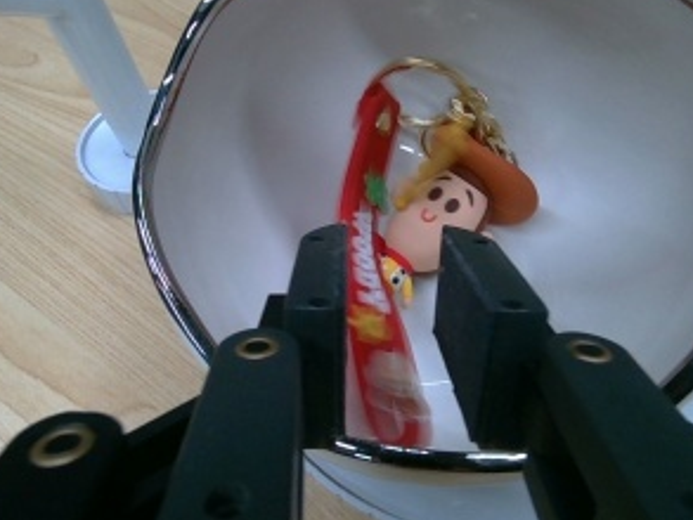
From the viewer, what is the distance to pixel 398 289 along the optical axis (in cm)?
15.1

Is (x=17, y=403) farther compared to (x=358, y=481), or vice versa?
(x=17, y=403)

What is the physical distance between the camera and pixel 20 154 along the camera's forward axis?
235 millimetres

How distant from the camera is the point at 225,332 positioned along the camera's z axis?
0.109m

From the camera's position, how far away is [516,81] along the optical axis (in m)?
0.152

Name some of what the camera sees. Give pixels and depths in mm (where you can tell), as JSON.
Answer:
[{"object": "keychain", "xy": [443, 206], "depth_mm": 154}, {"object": "red strap", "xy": [372, 289]}, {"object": "bowl", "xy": [679, 147], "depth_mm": 120}]

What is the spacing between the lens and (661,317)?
0.112 m

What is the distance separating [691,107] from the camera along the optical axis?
113 mm

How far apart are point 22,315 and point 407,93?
16.3cm

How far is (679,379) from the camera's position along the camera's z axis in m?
0.087

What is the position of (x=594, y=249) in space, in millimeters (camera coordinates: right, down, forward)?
(72, -3, 149)

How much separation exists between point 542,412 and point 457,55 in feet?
0.385

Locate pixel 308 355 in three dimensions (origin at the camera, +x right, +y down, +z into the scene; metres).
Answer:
(-0.006, 0.014, 0.076)

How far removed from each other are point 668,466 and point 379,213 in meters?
0.114

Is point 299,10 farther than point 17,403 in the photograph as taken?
No

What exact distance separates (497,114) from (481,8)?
3.1 centimetres

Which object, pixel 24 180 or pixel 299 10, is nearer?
pixel 299 10

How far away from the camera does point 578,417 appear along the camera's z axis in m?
0.060
